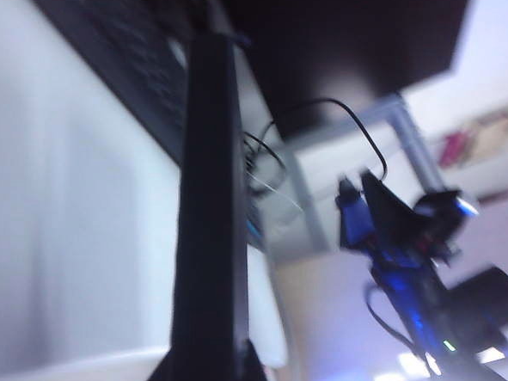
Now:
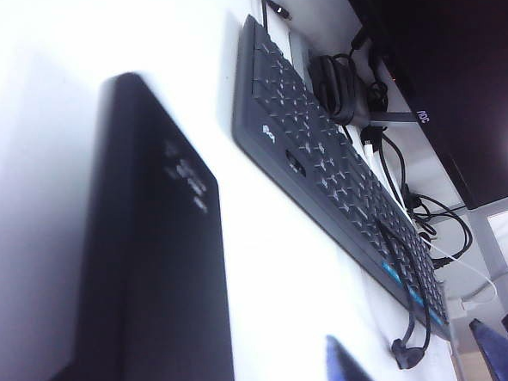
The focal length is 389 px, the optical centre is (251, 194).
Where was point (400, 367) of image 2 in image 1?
hidden
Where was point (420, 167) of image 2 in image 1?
[246, 104]
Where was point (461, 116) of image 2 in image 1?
[280, 46]
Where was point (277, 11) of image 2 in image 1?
out of view
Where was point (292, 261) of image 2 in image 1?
[108, 147]
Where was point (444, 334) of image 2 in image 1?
[260, 245]
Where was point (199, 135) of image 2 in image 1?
out of view
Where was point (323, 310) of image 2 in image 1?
[144, 202]
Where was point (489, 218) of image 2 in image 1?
[301, 157]
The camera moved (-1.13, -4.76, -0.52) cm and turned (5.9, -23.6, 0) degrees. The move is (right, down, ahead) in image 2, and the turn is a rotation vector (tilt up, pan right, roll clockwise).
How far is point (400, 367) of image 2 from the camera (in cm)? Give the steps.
Same point in image 1: hidden, so can't triangulate
Depth ≈ 35.3 cm
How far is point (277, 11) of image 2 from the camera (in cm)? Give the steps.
Same point in image 1: out of view, so can't triangulate
Depth ≈ 44.3 cm
